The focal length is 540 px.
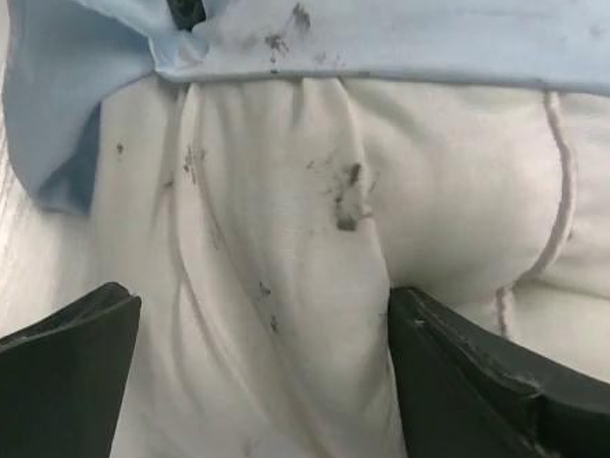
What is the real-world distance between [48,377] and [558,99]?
0.432ft

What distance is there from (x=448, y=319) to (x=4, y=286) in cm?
25.7

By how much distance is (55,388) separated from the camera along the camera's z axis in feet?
0.30

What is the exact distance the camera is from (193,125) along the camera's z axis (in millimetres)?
165

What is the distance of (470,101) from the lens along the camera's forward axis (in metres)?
0.14

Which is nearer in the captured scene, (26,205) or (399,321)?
(399,321)

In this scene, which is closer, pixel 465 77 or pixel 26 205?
pixel 465 77

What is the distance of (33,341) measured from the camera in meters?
0.10

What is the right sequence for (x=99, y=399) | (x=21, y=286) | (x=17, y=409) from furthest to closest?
(x=21, y=286) > (x=99, y=399) > (x=17, y=409)

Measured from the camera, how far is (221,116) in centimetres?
16.0

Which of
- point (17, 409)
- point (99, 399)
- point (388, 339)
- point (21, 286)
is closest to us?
point (17, 409)

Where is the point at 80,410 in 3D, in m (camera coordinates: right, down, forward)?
(-0.045, 0.036, 0.104)

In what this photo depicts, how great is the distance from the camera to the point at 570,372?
0.09 meters

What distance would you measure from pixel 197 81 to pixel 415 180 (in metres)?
0.07

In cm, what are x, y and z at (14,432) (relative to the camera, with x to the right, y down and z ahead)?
(-4.3, 3.0, 7.7)

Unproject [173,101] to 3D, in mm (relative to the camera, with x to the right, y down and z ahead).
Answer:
(-43, -42, 173)

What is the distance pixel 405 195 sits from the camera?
137 mm

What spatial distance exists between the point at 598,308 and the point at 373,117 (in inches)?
2.96

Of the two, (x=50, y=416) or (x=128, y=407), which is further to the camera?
(x=128, y=407)

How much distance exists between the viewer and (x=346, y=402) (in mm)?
141

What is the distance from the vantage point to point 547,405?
0.07 meters

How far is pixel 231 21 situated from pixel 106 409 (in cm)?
11.7

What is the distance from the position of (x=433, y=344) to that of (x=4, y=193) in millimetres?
271
